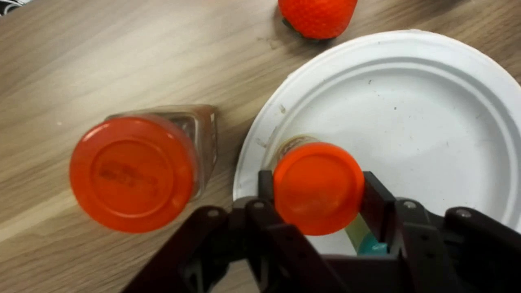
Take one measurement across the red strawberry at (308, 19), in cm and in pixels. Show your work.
Real span: about 3.7 cm
Edges: (285, 19), (350, 19)
Span in pixels = 350 - 285 = 65 px
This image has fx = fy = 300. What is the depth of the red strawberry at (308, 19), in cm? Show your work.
Depth = focal length * real span / span in pixels = 300 * 3.7 / 65 = 17.1 cm
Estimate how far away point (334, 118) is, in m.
0.21
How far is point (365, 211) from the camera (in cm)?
15.5
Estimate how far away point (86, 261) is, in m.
0.22
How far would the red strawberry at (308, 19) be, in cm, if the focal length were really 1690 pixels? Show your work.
Depth = focal length * real span / span in pixels = 1690 * 3.7 / 65 = 96.2 cm
